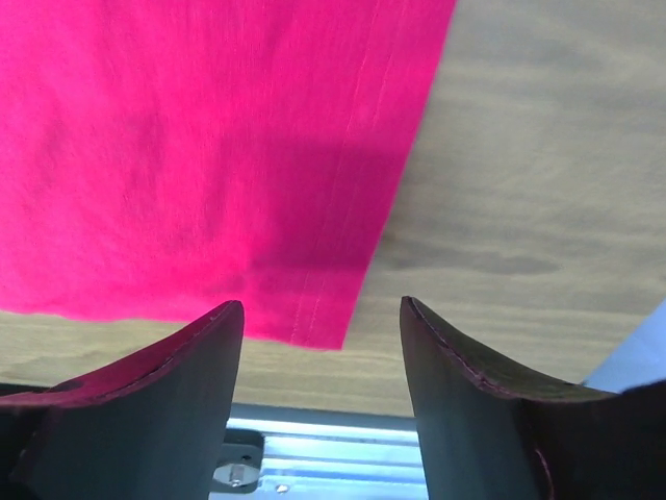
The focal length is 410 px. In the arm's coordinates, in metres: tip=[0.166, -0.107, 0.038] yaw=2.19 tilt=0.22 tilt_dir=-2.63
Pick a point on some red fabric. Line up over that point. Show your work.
Red fabric: pixel (204, 151)
Where the gripper would land: (320, 272)
Offset right in the picture ≈ -0.035 m
Offset up in the picture ≈ 0.053 m
Picture right, in the arm's axes = (cos(yaw), sin(yaw)) = (cos(2.19), sin(2.19)) = (-0.580, 0.814)
Picture up, in the arm's axes = (-sin(yaw), cos(yaw)) = (-0.814, -0.580)
Move = offset right × picture right + offset up × picture up = -0.035 × (-0.580, 0.814) + 0.053 × (-0.814, -0.580) = (-0.023, -0.059) m
New position = tip + move = (0.166, -0.107) + (-0.023, -0.059) = (0.143, -0.166) m
Distance to move = √((-0.023)² + (-0.059)²) = 0.063 m
Lined up already (within 0.02 m)? 0.063 ≥ 0.02, so no
